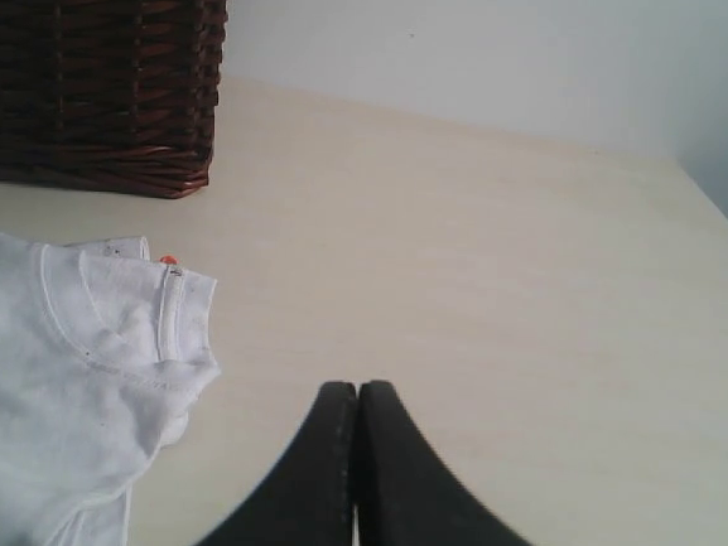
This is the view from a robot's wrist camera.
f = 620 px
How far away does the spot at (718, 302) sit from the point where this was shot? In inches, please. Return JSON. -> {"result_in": 19.9}
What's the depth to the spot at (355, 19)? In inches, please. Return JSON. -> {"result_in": 23.8}
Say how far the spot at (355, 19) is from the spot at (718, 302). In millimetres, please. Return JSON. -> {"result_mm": 410}
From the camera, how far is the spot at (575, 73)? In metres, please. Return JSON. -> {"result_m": 0.640}
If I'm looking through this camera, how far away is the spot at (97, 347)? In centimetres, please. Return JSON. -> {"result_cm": 32.5}
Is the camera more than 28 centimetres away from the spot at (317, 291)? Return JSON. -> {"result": true}
